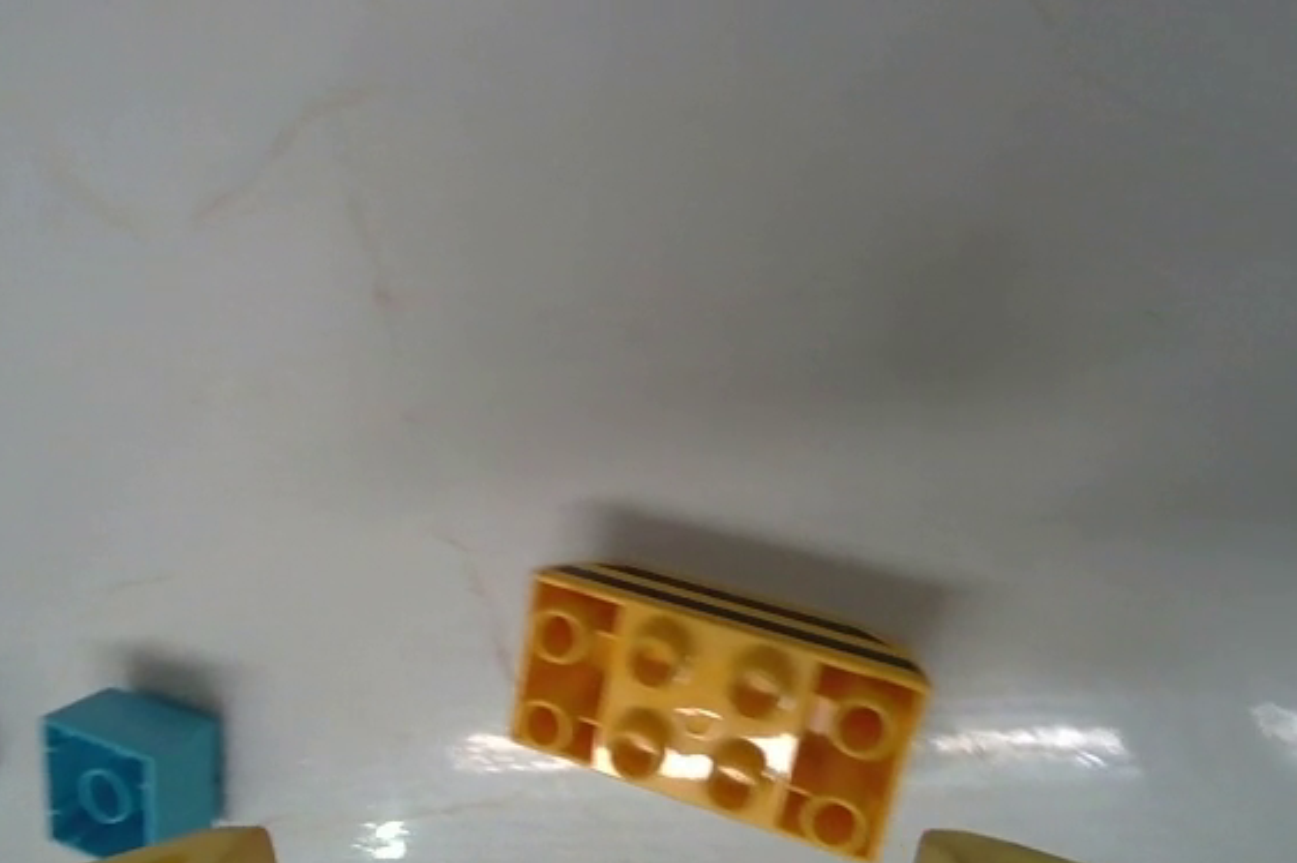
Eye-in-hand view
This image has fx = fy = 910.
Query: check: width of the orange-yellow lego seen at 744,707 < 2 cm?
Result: Nope.
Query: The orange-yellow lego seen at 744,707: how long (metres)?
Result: The longest side of the orange-yellow lego seen at 744,707 is approximately 0.060 m.
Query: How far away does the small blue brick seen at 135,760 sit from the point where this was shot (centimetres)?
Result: The estimated depth of the small blue brick seen at 135,760 from the camera is 19.5 cm.
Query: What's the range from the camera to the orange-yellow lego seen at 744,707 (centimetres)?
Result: The depth of the orange-yellow lego seen at 744,707 is 13.8 cm.
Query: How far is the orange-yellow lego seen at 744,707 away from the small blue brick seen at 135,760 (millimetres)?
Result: The estimated distance from the small blue brick seen at 135,760 to the orange-yellow lego seen at 744,707 is 136 mm.
